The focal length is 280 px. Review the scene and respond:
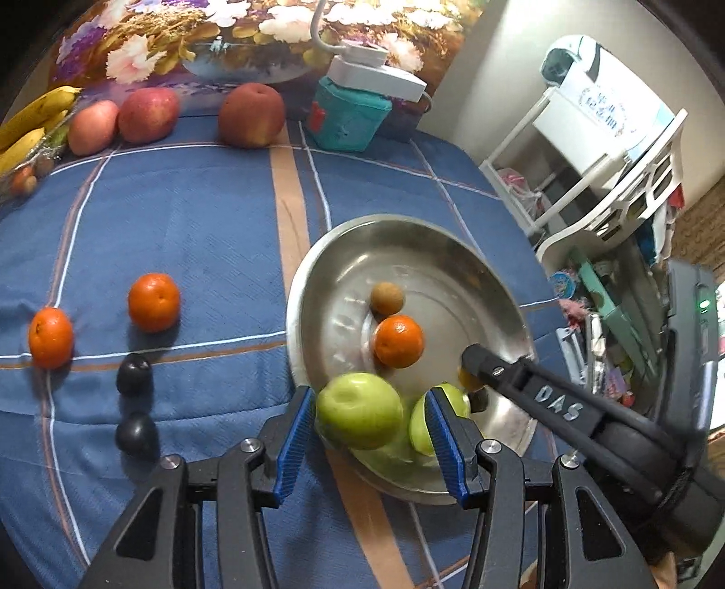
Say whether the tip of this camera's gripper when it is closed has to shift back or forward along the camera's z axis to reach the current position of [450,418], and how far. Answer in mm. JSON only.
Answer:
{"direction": "back", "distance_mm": 35}

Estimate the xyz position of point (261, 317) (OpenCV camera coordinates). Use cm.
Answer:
(-7.2, -0.1, 18.0)

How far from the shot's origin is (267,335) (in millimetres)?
176

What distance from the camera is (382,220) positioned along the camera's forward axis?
0.224m

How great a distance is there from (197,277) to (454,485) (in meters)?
0.193

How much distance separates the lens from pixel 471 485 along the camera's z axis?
6.5 centimetres

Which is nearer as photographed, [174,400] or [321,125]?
[174,400]

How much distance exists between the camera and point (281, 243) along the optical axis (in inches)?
8.13

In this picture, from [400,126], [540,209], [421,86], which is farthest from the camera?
[540,209]

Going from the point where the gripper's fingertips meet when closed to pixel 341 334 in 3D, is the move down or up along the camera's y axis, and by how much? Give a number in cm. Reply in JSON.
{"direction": "up", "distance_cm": 2.3}

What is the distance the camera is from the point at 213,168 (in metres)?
0.211

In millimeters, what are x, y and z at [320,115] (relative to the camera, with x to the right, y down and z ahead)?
(-56, -245, 267)

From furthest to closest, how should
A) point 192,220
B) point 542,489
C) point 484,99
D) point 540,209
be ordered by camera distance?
1. point 540,209
2. point 484,99
3. point 192,220
4. point 542,489

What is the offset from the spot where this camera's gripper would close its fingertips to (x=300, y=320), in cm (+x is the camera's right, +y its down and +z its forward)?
(-3.8, -3.4, 2.8)

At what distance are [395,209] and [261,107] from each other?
0.612 ft

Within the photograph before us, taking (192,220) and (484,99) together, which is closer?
(192,220)

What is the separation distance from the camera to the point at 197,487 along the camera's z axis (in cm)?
6.1

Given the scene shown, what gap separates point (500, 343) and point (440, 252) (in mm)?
112

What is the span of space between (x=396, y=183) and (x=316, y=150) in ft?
0.355

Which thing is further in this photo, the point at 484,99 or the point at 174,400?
the point at 484,99

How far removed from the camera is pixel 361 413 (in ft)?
0.352

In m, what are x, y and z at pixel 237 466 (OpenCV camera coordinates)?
(-0.037, 0.043, 0.066)

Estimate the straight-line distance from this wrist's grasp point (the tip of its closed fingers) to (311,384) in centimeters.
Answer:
3.3

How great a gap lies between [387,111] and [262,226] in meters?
0.217

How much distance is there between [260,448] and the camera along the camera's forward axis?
2.94 inches

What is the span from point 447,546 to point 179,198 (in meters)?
0.360

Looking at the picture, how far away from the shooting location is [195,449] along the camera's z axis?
4.99 inches
